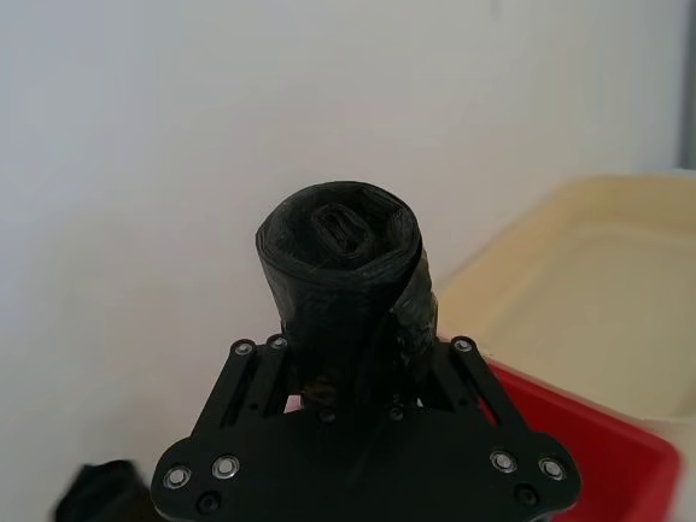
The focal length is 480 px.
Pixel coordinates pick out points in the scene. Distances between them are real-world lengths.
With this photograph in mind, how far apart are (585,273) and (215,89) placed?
494mm

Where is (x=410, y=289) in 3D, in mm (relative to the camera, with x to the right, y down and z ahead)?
(17, 8, 129)

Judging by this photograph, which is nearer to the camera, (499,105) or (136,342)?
(136,342)

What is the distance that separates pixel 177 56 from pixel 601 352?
471mm

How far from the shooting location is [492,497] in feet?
0.327

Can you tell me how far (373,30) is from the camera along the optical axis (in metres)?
0.377

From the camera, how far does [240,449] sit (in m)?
0.113

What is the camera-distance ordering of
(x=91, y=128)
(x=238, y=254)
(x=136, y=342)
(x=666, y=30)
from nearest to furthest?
(x=91, y=128), (x=136, y=342), (x=238, y=254), (x=666, y=30)

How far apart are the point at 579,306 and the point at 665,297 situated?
0.090 meters

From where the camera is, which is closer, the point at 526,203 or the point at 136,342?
the point at 136,342

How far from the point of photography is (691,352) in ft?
1.541

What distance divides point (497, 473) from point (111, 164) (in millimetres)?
270

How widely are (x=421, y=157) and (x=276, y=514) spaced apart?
0.396 m

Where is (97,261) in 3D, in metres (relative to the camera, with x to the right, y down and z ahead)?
(-0.153, 0.000, 0.284)

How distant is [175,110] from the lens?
0.978 ft

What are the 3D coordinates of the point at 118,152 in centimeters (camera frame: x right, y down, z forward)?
(-13.9, -6.6, 28.2)

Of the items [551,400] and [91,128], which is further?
[551,400]

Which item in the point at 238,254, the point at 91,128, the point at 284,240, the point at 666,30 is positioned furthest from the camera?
the point at 666,30

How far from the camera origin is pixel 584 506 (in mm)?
341

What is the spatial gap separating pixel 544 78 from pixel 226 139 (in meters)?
0.396

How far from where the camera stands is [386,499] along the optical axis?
0.329 feet

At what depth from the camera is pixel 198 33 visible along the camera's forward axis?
290 mm

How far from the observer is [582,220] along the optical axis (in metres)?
0.657
